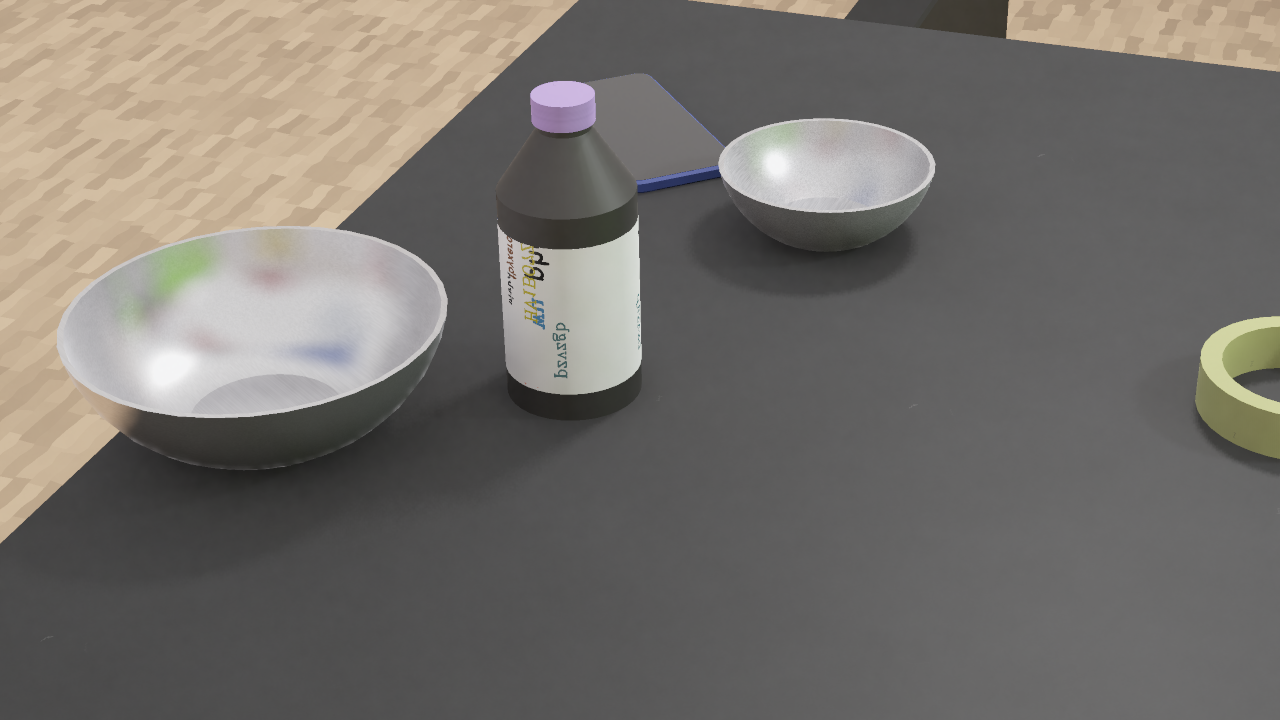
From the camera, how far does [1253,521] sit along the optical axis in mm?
990

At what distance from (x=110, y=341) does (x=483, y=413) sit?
0.611 ft

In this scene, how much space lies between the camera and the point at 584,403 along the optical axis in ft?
3.51

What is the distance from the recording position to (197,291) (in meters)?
1.12

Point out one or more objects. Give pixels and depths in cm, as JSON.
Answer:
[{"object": "bottle", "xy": [569, 264], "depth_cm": 103.0}, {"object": "bowl", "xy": [826, 181], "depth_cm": 127.0}]

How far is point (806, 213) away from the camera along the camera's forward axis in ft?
3.85

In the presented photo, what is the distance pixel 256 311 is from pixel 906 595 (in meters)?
0.38

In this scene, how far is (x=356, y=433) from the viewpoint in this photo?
1016 mm

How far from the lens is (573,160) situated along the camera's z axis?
102.0cm

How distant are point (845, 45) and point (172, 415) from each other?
0.65m

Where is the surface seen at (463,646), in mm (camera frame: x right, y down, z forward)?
(-74, 120, 924)

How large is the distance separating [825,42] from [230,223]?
4.314ft

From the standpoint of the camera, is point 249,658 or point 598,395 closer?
point 249,658

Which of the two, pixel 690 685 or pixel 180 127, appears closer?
pixel 690 685

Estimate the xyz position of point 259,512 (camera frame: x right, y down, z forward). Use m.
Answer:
(-0.175, 0.070, 1.012)

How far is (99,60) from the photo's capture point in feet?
10.08

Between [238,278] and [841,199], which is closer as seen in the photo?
[238,278]

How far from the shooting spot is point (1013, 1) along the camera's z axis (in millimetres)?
3193
